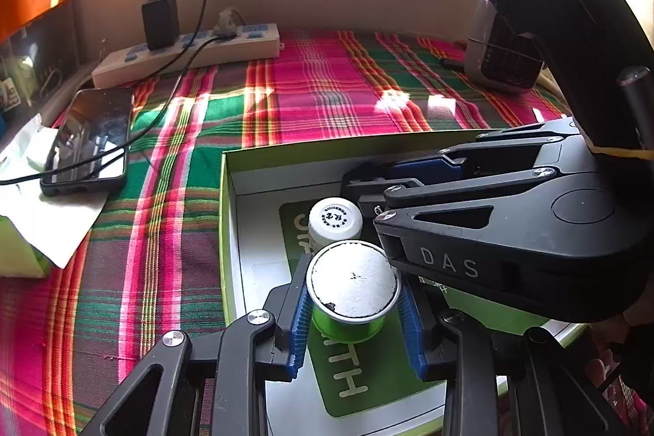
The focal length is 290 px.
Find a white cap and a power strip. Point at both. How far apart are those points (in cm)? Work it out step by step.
White cap: pixel (336, 219), depth: about 14.1 cm
Power strip: pixel (255, 41), depth: about 29.2 cm
Difference in the image plane: about 21.3 cm
Depth difference = 29.2 - 14.1 = 15.1 cm
Distance = sqrt(difference in the image plane^2 + depth difference^2) = sqrt(21.3^2 + 15.1^2) = 26.1 cm
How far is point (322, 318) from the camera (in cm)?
10.8
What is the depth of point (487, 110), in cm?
29.5
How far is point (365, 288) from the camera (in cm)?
9.9
